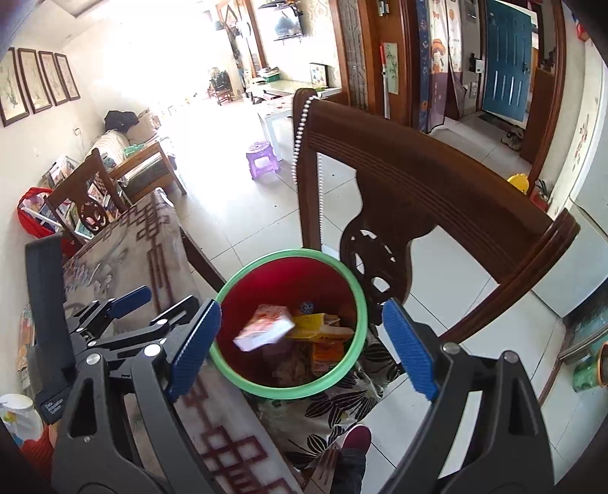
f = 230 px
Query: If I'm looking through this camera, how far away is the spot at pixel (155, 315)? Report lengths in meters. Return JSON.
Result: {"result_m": 0.338}
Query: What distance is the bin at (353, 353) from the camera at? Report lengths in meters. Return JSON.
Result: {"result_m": 0.273}
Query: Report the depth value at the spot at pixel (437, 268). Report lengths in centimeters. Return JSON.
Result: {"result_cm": 109.7}
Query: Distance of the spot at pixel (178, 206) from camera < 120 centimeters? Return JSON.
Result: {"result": false}
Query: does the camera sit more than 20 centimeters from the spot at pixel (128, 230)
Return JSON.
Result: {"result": true}
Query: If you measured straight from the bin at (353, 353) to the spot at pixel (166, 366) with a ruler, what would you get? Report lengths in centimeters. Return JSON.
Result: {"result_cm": 26.1}
